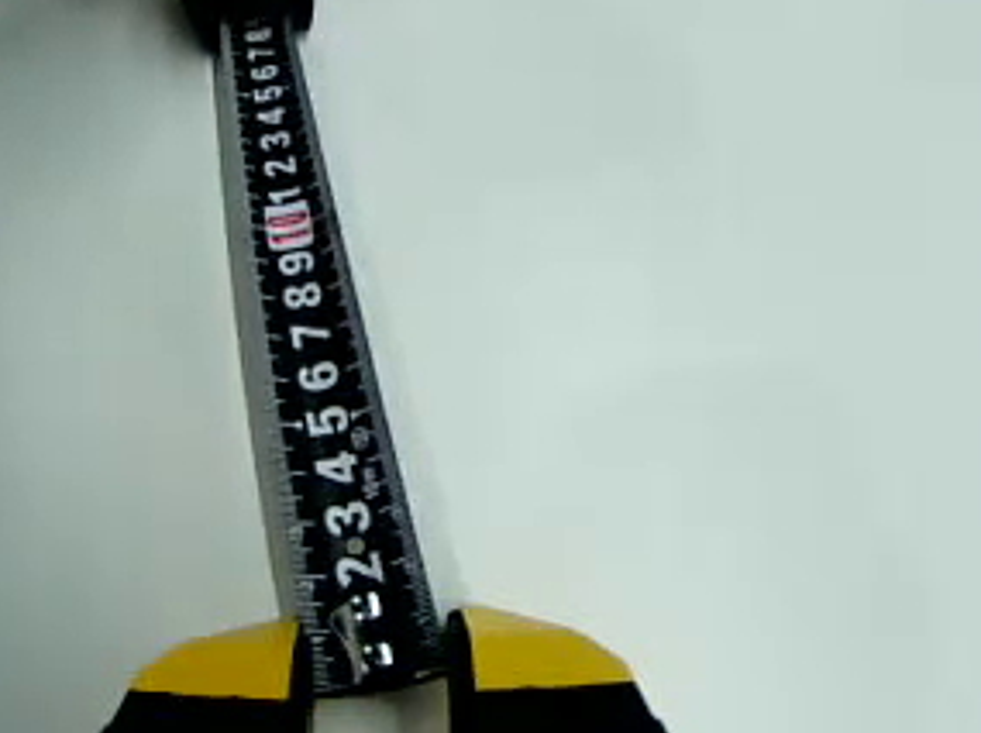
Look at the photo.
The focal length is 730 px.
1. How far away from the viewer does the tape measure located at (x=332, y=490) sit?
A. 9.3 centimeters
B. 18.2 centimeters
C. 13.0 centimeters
C
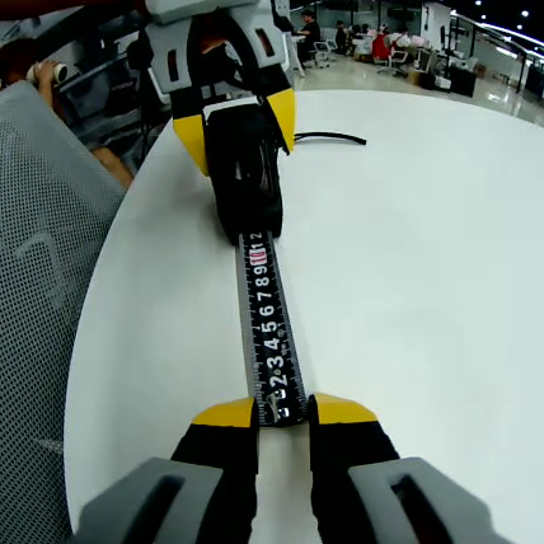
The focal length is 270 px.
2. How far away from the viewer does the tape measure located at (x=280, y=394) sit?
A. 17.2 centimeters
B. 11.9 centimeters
B
